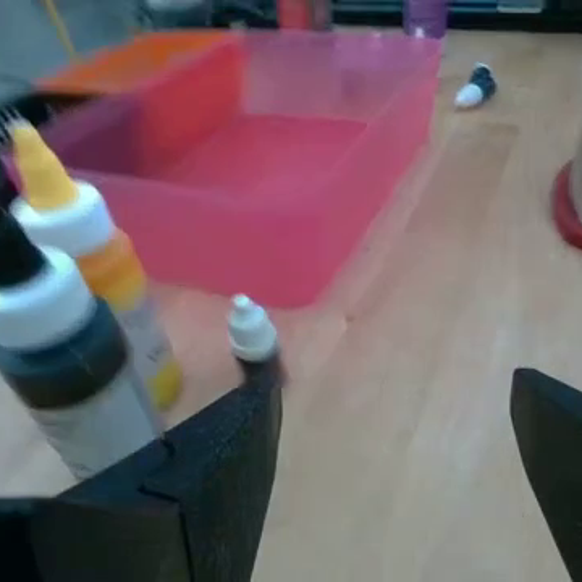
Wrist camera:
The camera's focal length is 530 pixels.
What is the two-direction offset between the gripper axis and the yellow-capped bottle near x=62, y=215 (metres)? Left: 0.101 m, up: 0.023 m.
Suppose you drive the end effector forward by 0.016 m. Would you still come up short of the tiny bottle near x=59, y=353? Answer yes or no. Yes.
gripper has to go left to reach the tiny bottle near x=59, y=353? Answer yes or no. Yes.
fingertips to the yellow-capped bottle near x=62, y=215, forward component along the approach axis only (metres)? 0.068 m.
